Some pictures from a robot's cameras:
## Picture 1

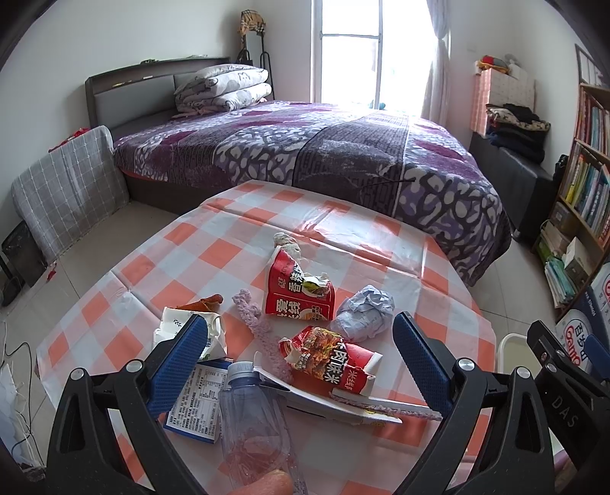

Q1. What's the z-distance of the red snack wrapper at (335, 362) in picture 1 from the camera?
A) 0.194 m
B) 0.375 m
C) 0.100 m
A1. A

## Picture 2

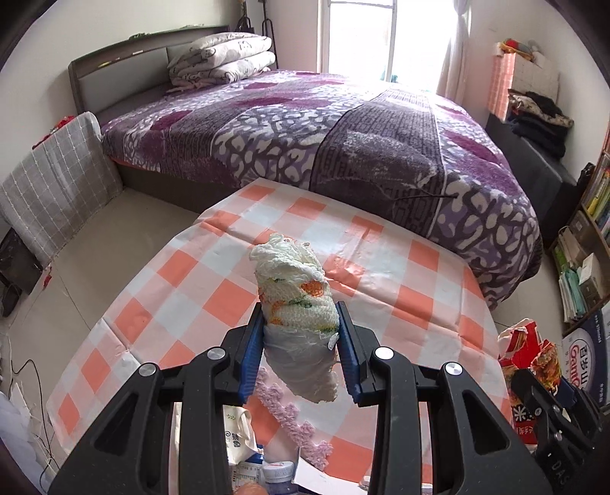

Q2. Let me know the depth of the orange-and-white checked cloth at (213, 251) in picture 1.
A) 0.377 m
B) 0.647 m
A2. A

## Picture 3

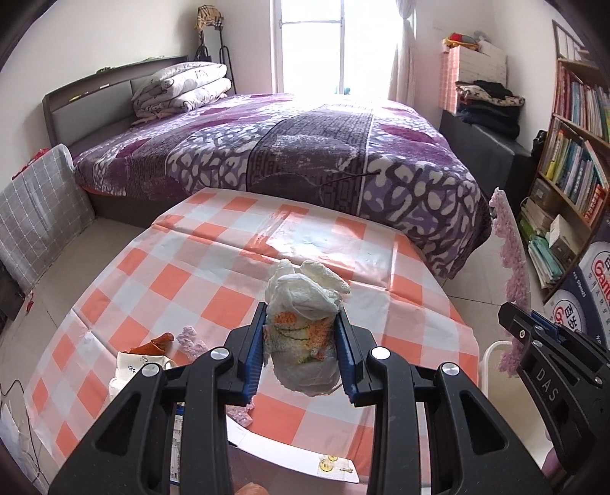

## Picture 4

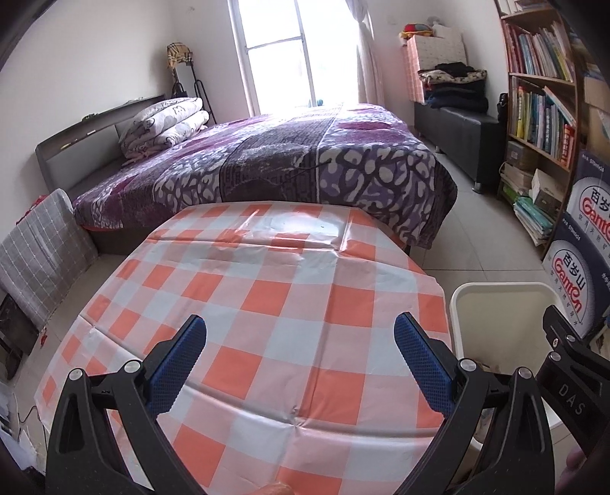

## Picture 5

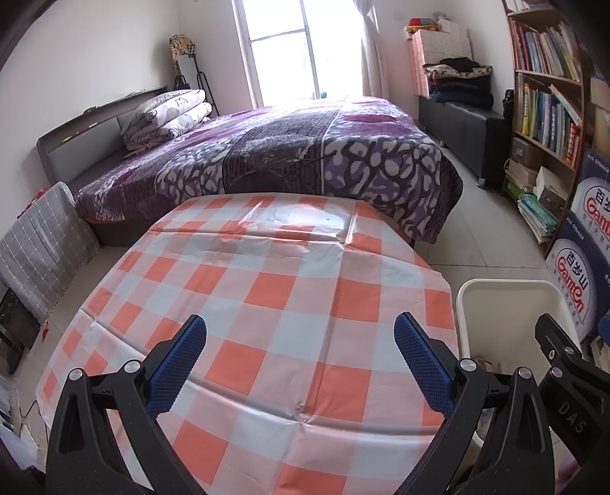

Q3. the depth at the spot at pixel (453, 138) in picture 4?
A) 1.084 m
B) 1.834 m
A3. A

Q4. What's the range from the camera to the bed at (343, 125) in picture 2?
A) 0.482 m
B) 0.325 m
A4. A

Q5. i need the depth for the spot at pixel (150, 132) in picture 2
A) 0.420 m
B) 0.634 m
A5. B

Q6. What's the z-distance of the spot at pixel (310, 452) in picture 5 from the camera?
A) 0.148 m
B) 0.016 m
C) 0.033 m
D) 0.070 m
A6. A

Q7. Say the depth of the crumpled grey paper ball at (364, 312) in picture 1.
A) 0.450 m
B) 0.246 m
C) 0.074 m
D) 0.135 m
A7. B

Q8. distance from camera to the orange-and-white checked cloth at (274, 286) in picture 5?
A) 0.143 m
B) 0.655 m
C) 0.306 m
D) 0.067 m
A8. C

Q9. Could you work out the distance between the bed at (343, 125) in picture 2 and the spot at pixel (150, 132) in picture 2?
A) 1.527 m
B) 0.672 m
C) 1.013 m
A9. B

